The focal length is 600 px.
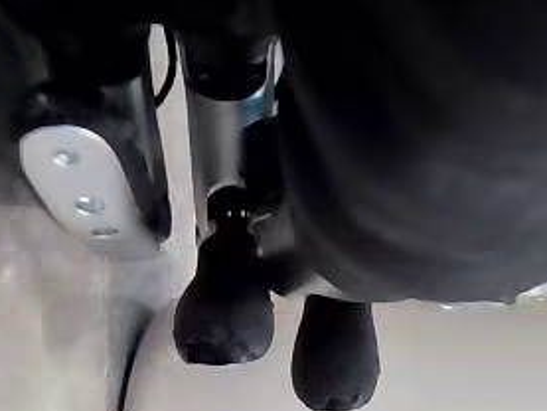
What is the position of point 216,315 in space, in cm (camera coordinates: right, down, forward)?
(-1.0, 1.9, 10.2)

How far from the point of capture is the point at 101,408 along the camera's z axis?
0.116 meters

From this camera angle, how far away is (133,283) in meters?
0.133

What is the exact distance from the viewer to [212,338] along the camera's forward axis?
0.332ft

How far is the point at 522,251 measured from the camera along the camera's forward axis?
68mm

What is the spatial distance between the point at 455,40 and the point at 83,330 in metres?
0.085

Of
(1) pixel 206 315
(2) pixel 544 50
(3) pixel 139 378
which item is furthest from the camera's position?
(3) pixel 139 378

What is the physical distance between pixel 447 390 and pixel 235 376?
0.152ft

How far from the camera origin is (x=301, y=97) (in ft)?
0.209

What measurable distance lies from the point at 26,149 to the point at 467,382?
0.290 ft

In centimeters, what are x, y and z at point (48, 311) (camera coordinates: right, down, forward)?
(-3.6, 1.7, 9.8)

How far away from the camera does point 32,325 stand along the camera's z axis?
9.2cm

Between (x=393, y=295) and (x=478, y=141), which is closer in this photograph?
(x=478, y=141)

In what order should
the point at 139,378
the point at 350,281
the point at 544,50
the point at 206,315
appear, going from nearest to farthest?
the point at 544,50
the point at 350,281
the point at 206,315
the point at 139,378

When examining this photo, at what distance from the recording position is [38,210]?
0.316ft

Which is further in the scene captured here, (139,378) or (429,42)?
(139,378)

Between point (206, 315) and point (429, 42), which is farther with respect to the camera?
point (206, 315)

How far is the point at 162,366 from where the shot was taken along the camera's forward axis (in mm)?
136

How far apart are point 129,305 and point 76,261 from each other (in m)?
0.026

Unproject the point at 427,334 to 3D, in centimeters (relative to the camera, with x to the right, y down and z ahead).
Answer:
(3.3, 2.7, 12.1)

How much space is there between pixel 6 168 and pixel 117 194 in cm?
1.5

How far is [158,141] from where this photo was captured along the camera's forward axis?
0.329 ft
